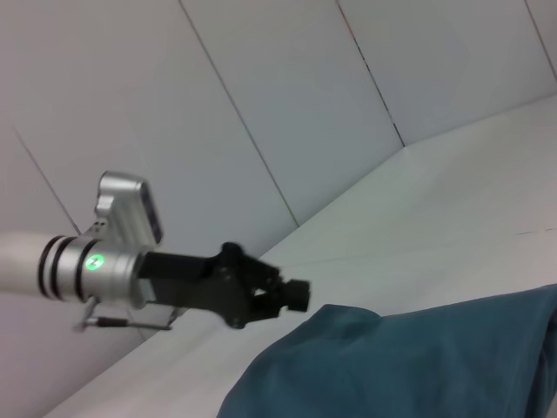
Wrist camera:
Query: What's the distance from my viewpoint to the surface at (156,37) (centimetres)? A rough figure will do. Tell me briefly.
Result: The surface at (156,37) sits 104 cm from the camera.
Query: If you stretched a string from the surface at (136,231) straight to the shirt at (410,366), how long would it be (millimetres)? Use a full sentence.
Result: A straight line from the surface at (136,231) to the shirt at (410,366) would be 277 mm long.
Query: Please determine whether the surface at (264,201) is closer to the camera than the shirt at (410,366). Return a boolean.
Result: false
